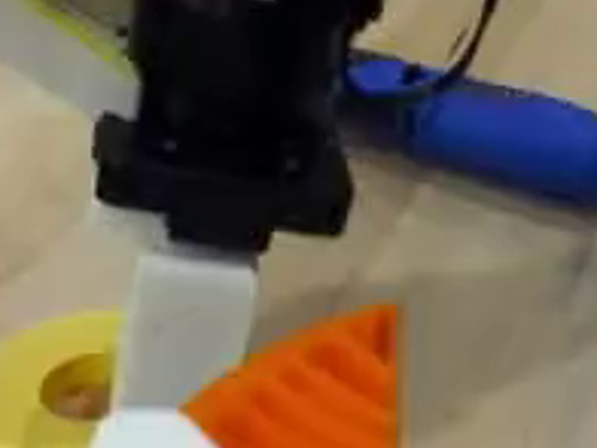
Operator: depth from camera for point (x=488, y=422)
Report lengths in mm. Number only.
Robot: 408
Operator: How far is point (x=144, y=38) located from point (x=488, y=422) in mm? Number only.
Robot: 204
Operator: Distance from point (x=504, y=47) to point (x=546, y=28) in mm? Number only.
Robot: 41
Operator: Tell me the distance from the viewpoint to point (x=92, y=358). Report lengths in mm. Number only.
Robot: 425
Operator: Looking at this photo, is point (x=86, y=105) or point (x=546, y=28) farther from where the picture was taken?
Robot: point (x=546, y=28)
